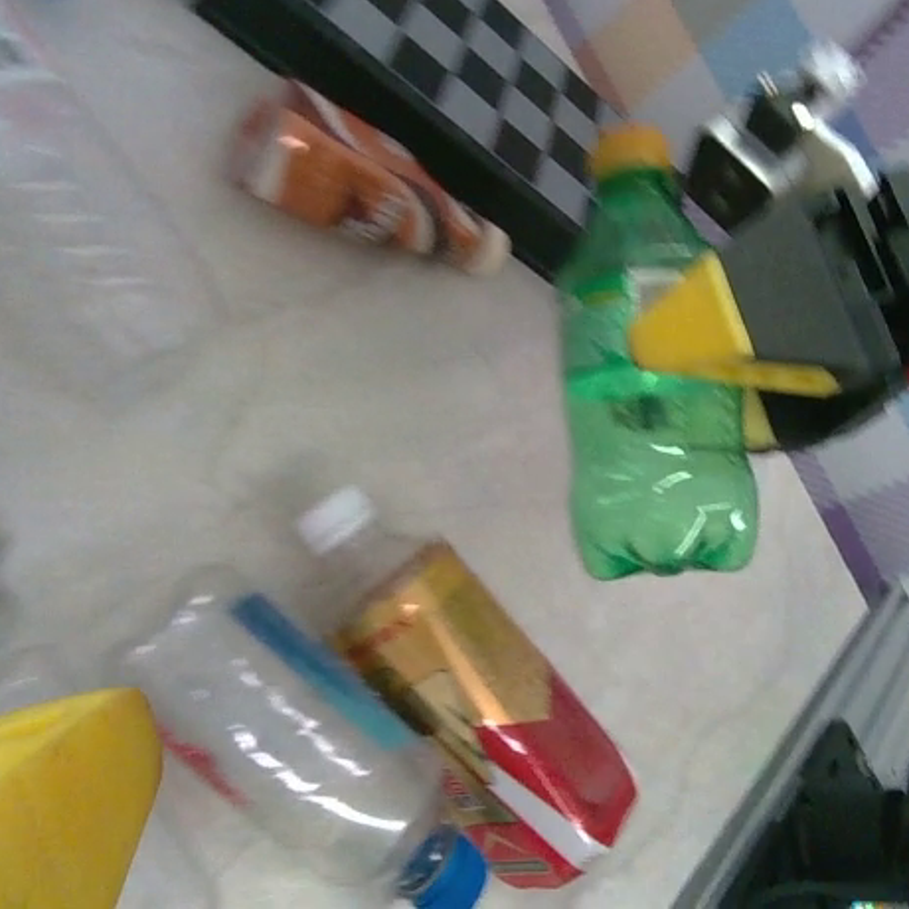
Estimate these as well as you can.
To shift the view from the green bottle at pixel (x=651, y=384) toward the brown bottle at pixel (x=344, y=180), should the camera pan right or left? Left.
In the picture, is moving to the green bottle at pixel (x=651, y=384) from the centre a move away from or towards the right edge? Towards.
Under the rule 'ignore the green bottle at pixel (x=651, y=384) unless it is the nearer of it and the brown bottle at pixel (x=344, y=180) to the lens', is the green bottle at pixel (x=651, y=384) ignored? No.
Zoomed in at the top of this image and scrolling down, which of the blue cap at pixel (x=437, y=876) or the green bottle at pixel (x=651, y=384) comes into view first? The green bottle.
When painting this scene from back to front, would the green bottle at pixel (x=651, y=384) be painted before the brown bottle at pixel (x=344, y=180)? No.
